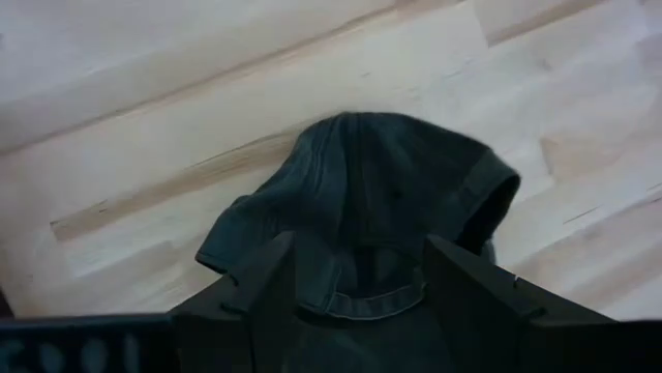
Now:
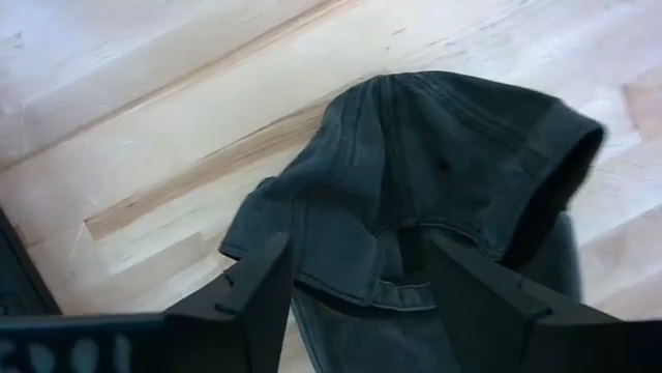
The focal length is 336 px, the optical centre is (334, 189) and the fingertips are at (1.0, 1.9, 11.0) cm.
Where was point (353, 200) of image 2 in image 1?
[317, 220]
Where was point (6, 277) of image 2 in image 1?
out of view
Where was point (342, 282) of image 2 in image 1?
[303, 292]
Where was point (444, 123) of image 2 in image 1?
[399, 159]
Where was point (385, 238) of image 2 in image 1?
[342, 255]
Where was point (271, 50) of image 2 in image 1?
[254, 78]
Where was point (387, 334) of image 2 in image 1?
[339, 341]
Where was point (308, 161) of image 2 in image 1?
[281, 182]
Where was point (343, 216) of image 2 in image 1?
[308, 233]
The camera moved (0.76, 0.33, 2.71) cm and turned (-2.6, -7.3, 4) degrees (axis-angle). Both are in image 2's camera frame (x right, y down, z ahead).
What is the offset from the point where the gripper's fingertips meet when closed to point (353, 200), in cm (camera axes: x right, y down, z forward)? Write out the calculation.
Match in image 1: (317, 220)
Lens distortion: small
Without the rotation = (317, 220) rotated by (2.6, 7.3, -4) degrees = (362, 204)
Shift in x = 362 - 353 = 9 px, too small to triangulate
Depth by eye ~ 19.0 cm
Right of the camera = (x - centre x) * depth / focal length = (353 - 334) * 19.0 / 336 = 1.1 cm
Down from the camera = (y - centre y) * depth / focal length = (200 - 189) * 19.0 / 336 = 0.6 cm
From the fingertips = (right, down, depth) - fingertips = (1.1, 0.6, 19.0) - (1.0, 1.9, 11.0) = (0.1, -1.3, 8.0) cm
Between the fingers? no
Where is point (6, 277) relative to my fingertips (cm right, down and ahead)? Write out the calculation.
Match in image 1: out of view, so can't triangulate
Depth by eye ~ 22.0 cm
Right of the camera ~ -21.7 cm
Down from the camera ~ 5.8 cm
From the fingertips = (right, down, depth) - fingertips = (-21.7, 5.8, 22.0) - (1.0, 1.9, 11.0) = (-22.7, 3.9, 11.0) cm
Between the fingers? no
